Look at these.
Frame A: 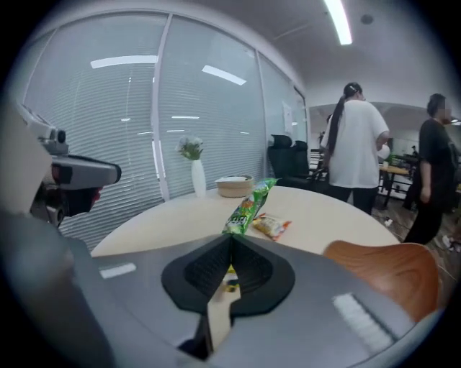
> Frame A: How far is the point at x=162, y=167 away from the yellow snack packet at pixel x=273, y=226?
approximately 0.658 metres
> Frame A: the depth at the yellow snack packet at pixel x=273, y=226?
approximately 0.272 metres
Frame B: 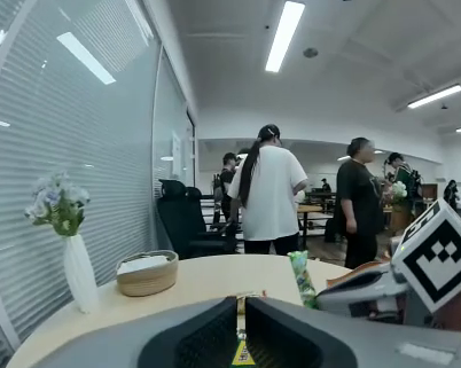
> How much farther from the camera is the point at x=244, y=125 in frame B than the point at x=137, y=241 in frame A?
3.148 metres
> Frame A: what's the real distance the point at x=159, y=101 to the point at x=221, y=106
approximately 0.464 metres
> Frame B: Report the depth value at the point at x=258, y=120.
approximately 3.392 metres
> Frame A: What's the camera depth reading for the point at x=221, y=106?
approximately 0.773 metres
